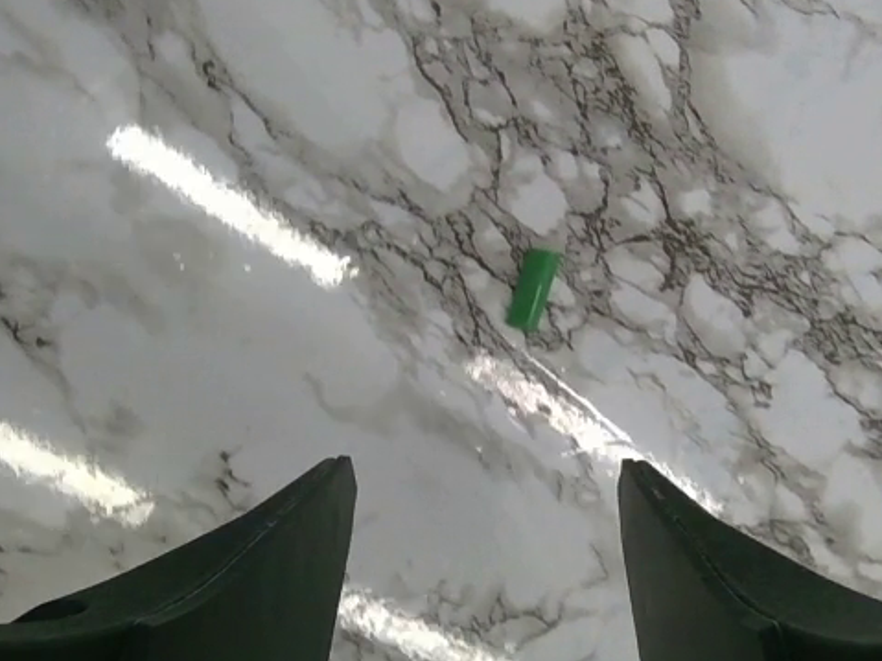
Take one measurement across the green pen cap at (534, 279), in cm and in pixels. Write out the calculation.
Real size ≈ 3.1 cm
Edges: (519, 328), (545, 249)
Size in the image = sqrt((545 - 519)^2 + (328 - 249)^2) = 83 px
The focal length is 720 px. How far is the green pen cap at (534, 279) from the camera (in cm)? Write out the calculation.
Depth = focal length * real size / size in the image = 720 * 3.1 / 83 = 26.9 cm
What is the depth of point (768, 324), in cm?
31.3
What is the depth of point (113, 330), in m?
0.232
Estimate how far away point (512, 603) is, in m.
0.290
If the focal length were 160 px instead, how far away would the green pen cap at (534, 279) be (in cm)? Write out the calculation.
Depth = focal length * real size / size in the image = 160 * 3.1 / 83 = 6.0 cm
